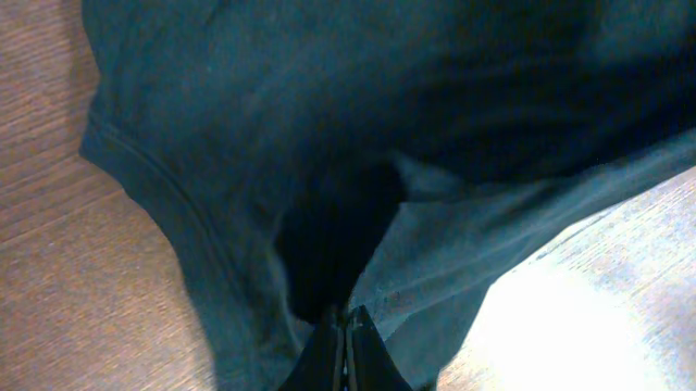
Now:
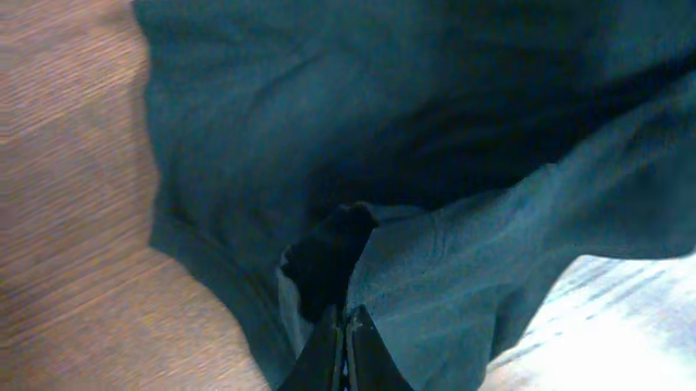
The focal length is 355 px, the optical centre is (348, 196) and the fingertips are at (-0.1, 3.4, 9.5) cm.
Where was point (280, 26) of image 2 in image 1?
out of view
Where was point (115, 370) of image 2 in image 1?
[58, 311]
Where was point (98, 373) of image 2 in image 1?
[36, 313]
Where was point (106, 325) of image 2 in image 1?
[44, 260]
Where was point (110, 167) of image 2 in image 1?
[45, 78]
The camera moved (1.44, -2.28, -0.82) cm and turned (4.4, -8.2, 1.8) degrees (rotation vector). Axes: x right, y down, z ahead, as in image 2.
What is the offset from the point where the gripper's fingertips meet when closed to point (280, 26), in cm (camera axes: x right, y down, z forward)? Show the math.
Same point in image 1: out of view, so can't triangulate
Estimated depth: about 20.2 cm
Right of the camera: about -4.0 cm
Down from the camera: about -9.8 cm
Offset = (right, down, depth) - fingertips = (-4.0, -9.8, 20.2) - (-0.1, 3.4, 9.5) = (-3.9, -13.2, 10.7) cm
Would the fingertips close on that exact spot? no
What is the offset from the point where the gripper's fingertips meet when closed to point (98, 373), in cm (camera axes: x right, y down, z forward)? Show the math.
Same point in image 1: (36, 313)
Lens distortion: small
Corrected for the turn = (36, 313) rotated by (-4.4, 8.2, -1.8) degrees = (113, 338)
Disparity in y = 338 - 373 = -35 px
Pixels from centre = 338 - 196 = 142 px
Depth = (focal length * move down - pixels from centre * move ahead) / disparity = (355 * (-2.28) - 142 * (-0.82)) / (-35) = (-809.4 - (-116.44)) / (-35) = -692.96 / (-35) = 19.8 cm
Right of the camera: about -14.2 cm
Down from the camera: about 10.0 cm
Offset = (right, down, depth) - fingertips = (-14.2, 10.0, 19.8) - (-0.1, 3.4, 9.5) = (-14.1, 6.6, 10.3) cm
Would the fingertips close on that exact spot? no
